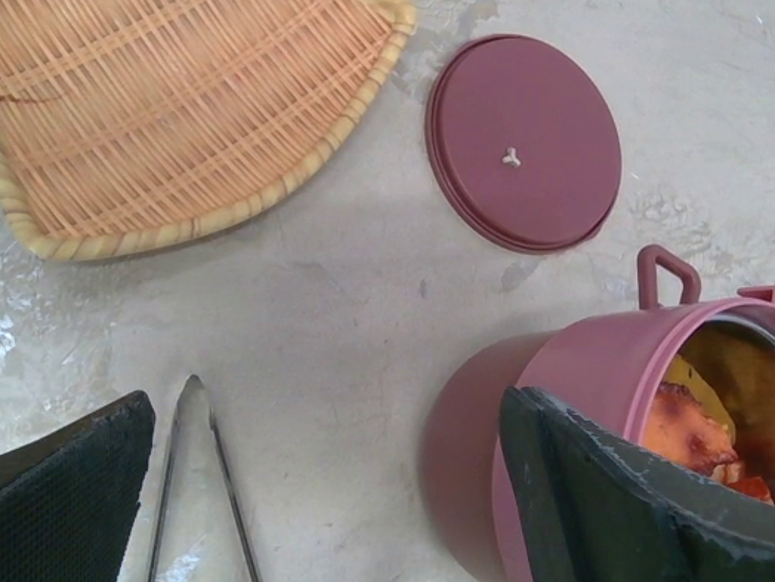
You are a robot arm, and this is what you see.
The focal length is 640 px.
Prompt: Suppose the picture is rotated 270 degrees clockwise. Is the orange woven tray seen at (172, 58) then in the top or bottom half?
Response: bottom

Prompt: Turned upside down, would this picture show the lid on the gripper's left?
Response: yes

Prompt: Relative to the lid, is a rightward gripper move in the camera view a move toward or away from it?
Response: toward

